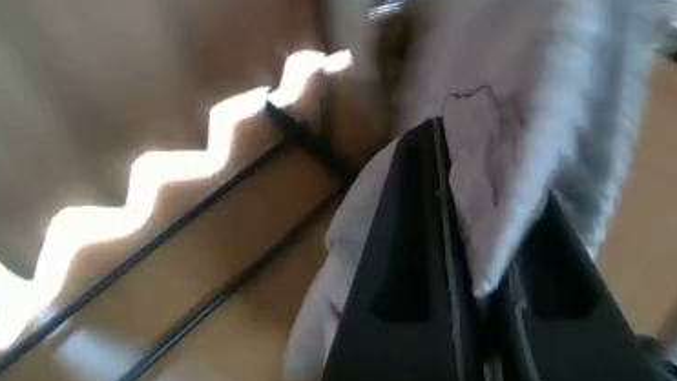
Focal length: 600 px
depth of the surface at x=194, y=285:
1.08 m
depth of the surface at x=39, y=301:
1.07 m
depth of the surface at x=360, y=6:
0.95 m
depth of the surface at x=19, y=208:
0.98 m
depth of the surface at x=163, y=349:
1.03 m
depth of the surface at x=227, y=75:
1.12 m
